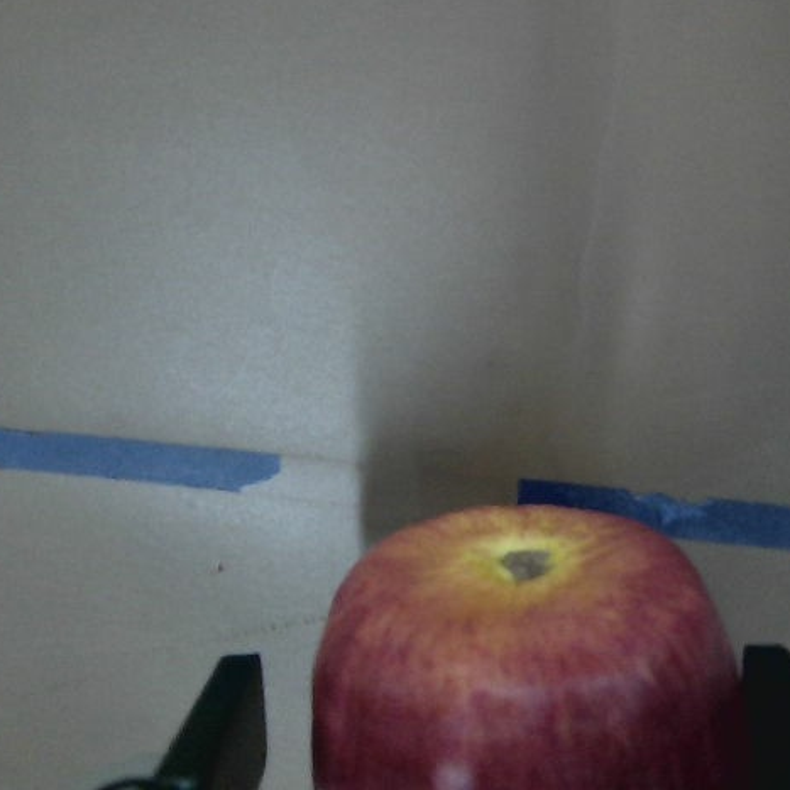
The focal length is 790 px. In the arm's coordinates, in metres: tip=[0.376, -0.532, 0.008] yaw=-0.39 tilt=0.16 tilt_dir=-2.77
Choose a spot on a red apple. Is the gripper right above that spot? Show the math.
Red apple: pixel (528, 647)
Where the gripper would land: (500, 631)
Gap right in the picture ≈ 0.007 m
Gap up in the picture ≈ 0.028 m (measured in the arm's xy plane; from this camera angle, the point appears below the landing spot)
Picture right, in the arm's axes = (cos(yaw), sin(yaw)) = (cos(-0.39), sin(-0.39)) = (0.925, -0.380)
Picture up, in the arm's axes = (-sin(yaw), cos(yaw)) = (0.380, 0.925)
Move = gap right * picture right + gap up * picture up = 0.007 * (0.925, -0.380) + 0.028 * (0.380, 0.925) = (0.017, 0.023) m
Goal = tip + move = (0.376, -0.532) + (0.017, 0.023) = (0.393, -0.509) m
Distance to move = sqrt(0.017^2 + 0.023^2) = 0.029 m
Lined up (within 0.02 m)? 0.029 >= 0.02, so no
